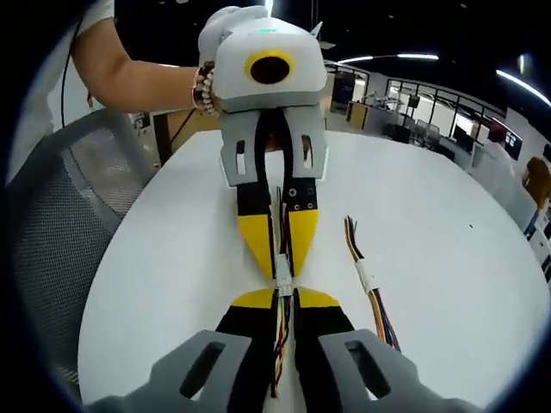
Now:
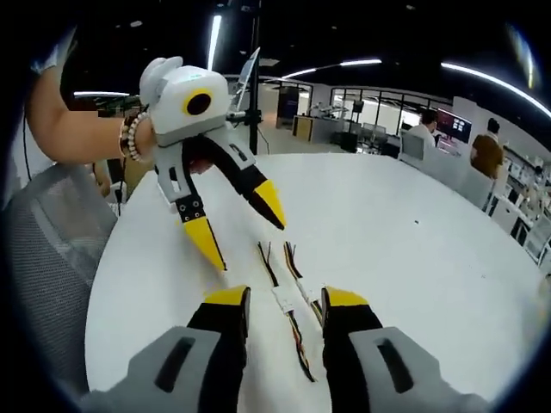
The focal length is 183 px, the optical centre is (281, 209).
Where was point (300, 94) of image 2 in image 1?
[356, 81]
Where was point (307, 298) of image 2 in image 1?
[367, 284]
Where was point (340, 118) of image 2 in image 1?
[395, 110]
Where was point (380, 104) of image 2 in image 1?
[436, 103]
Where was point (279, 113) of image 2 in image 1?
[334, 97]
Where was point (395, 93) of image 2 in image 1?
[451, 93]
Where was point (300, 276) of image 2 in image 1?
[360, 257]
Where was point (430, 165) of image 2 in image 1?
[481, 174]
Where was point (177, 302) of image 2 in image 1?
[213, 266]
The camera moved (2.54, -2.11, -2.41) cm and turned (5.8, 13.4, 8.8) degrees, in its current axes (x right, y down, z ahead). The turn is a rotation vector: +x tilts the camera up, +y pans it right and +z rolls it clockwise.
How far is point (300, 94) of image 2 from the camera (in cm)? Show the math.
In image 1: (356, 81)
Lens distortion: too large to triangulate
Estimated depth: about 521.5 cm
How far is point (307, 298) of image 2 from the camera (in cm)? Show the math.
In image 1: (367, 284)
Lens distortion: too large to triangulate
Estimated depth: about 17.7 cm
